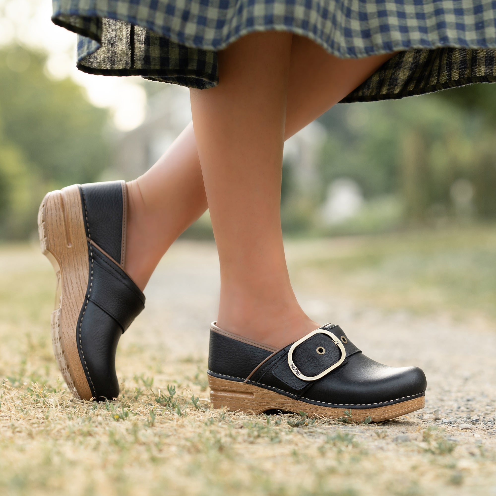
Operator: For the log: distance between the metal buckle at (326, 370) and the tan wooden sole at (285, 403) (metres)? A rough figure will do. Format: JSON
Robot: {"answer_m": 0.06}
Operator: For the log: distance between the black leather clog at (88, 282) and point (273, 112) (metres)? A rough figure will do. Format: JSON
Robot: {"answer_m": 0.31}
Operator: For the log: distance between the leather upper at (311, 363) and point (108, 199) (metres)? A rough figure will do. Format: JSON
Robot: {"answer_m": 0.33}
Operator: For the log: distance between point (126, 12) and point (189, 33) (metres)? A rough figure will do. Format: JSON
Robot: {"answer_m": 0.06}
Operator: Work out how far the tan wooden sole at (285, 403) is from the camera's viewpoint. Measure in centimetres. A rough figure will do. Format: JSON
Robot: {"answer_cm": 94}
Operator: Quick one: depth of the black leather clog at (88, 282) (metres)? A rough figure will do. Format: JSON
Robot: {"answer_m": 1.00}
